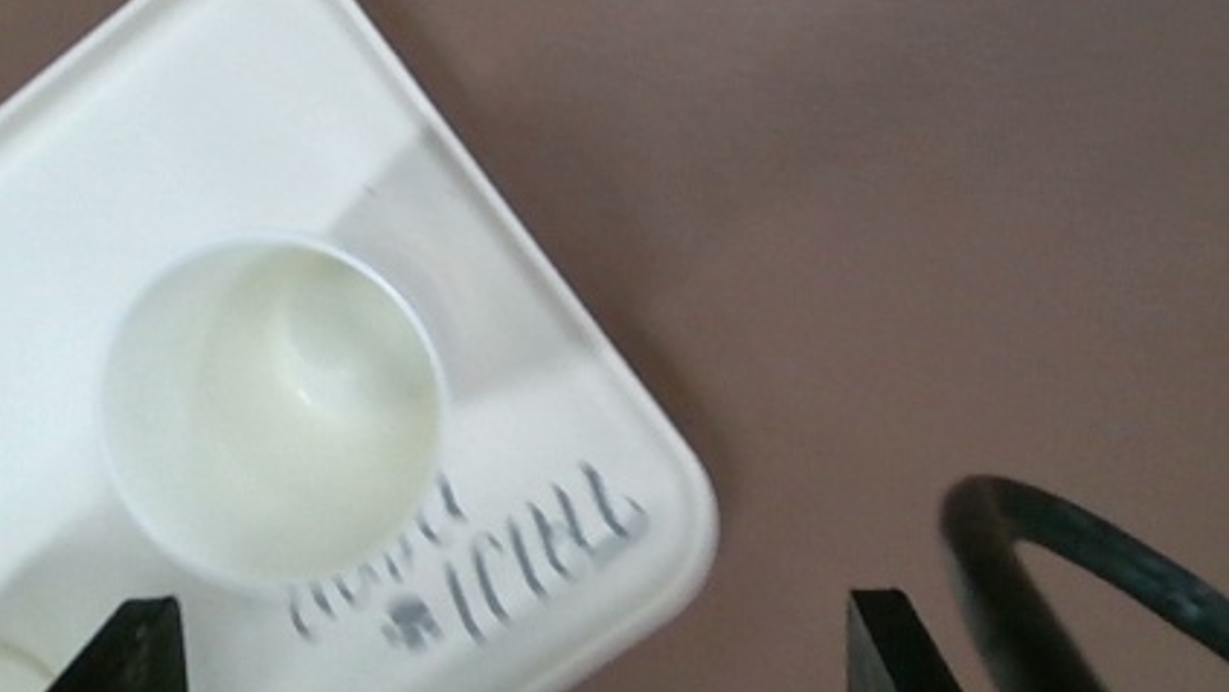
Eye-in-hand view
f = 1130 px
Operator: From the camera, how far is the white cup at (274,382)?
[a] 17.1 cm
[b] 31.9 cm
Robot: b
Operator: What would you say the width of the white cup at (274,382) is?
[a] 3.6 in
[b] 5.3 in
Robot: a
